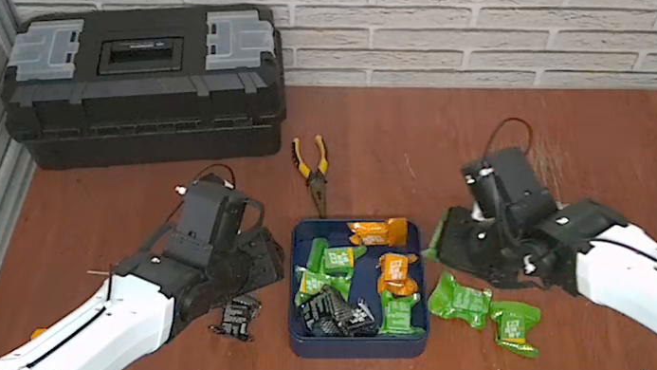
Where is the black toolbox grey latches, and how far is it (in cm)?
(82, 86), 98.8 cm
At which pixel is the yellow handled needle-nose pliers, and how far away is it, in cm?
(317, 179), 110.3 cm
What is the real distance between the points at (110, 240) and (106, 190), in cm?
9.7
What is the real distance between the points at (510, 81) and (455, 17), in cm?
18.9
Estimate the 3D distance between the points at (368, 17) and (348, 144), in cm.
21.6
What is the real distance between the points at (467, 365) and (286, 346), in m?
0.243
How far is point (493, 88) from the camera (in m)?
1.249
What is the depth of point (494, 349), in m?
0.929
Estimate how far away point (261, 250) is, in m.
0.793
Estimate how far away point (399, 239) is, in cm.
100.2
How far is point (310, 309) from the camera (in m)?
0.933
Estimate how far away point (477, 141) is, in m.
1.162
